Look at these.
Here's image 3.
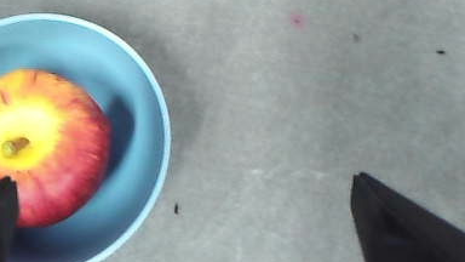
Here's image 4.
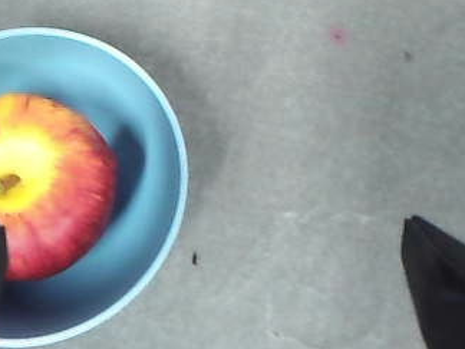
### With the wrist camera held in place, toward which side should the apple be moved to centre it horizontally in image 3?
right

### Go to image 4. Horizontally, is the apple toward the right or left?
left

